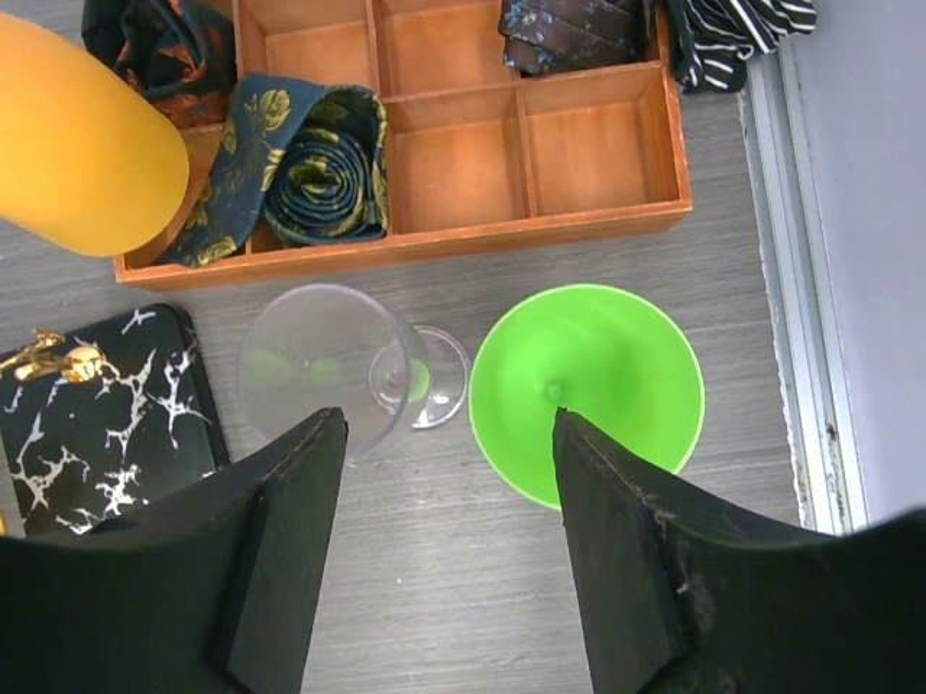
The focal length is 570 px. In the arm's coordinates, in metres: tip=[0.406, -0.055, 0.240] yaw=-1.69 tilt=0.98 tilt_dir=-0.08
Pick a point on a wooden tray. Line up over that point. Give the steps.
Wooden tray: pixel (502, 162)
Where the gripper would land: (473, 416)
Error right in the picture: about 0.020 m
Error up in the picture: about 0.164 m
Picture right, in the arm's axes = (cos(yaw), sin(yaw)) = (cos(-1.69), sin(-1.69)) = (-0.119, -0.993)
Picture up, in the arm's axes = (-sin(yaw), cos(yaw)) = (0.993, -0.119)
Move = error right * picture right + error up * picture up = 0.020 * (-0.119, -0.993) + 0.164 * (0.993, -0.119) = (0.160, -0.039) m
Goal = tip + move = (0.406, -0.055) + (0.160, -0.039) = (0.566, -0.094) m
Length of the move = sqrt(0.160^2 + (-0.039)^2) = 0.165 m
Lined up already (within 0.02 m)? 0.165 >= 0.02, so no
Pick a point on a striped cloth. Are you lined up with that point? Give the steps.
Striped cloth: pixel (718, 32)
Where the gripper would land: (473, 416)
Error right in the picture: about 0.151 m
Error up in the picture: about 0.232 m
Picture right, in the arm's axes = (cos(yaw), sin(yaw)) = (cos(-1.69), sin(-1.69)) = (-0.119, -0.993)
Picture up, in the arm's axes = (-sin(yaw), cos(yaw)) = (0.993, -0.119)
Move = error right * picture right + error up * picture up = 0.151 * (-0.119, -0.993) + 0.232 * (0.993, -0.119) = (0.212, -0.178) m
Goal = tip + move = (0.406, -0.055) + (0.212, -0.178) = (0.618, -0.233) m
Length of the move = sqrt(0.212^2 + (-0.178)^2) = 0.277 m
Lined up (within 0.02 m)? 0.277 >= 0.02, so no
